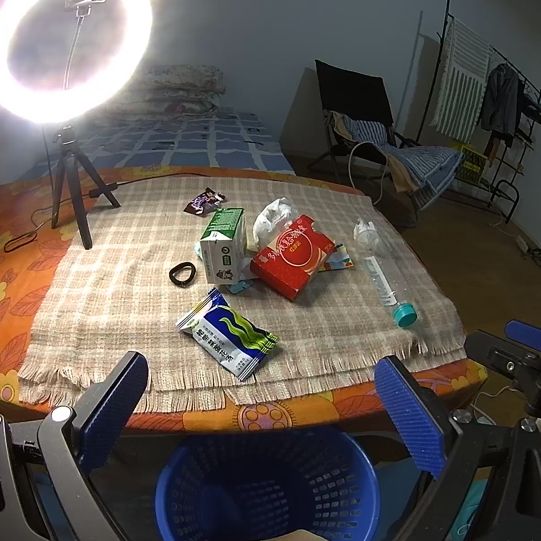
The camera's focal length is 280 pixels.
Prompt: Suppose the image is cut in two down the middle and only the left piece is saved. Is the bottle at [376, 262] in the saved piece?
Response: No.

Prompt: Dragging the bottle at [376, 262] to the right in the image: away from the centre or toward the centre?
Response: Away from the centre.

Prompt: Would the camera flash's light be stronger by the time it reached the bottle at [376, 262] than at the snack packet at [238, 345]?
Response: No.

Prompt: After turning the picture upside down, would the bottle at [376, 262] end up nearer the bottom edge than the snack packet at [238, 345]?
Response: Yes.

